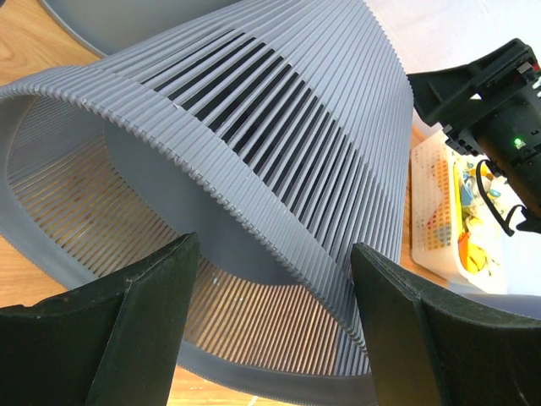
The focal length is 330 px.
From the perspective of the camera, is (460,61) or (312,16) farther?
(460,61)

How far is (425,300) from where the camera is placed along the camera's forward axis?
8.1cm

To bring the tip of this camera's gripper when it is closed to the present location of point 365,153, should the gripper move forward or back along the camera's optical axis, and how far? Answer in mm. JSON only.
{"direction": "forward", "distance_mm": 37}

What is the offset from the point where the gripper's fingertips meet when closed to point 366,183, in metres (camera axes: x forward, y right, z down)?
(0.028, 0.050, -0.031)

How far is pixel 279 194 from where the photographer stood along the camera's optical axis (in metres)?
0.13

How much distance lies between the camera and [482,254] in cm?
65.1

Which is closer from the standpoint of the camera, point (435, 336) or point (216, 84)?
point (435, 336)

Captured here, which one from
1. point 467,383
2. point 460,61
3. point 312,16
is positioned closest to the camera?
point 467,383

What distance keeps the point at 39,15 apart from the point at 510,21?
0.69 meters

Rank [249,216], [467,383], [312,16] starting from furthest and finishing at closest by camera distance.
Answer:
1. [312,16]
2. [249,216]
3. [467,383]

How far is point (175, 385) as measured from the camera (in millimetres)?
313

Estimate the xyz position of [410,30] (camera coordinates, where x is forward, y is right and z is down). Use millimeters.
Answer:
(590, 243, -318)

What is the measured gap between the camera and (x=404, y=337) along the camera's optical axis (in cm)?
8.6

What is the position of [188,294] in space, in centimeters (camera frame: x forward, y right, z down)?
(13.5, -3.6, 3.6)

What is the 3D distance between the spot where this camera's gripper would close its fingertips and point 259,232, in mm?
41

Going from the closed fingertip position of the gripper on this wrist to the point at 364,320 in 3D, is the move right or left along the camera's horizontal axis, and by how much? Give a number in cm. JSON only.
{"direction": "right", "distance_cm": 3.4}

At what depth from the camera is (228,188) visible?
4.25 inches

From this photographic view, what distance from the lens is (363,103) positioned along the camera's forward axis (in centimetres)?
20.7

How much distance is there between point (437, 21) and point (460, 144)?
0.35 metres

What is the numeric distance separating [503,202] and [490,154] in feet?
1.09

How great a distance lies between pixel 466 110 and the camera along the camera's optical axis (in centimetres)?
32.4

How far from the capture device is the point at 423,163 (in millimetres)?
721

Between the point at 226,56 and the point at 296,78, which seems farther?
the point at 296,78

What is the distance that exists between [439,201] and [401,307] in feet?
2.06

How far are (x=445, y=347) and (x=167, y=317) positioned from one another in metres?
0.08

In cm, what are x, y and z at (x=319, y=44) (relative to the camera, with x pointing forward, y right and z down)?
(19.7, 2.7, -9.7)

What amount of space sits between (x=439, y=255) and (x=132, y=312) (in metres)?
0.63
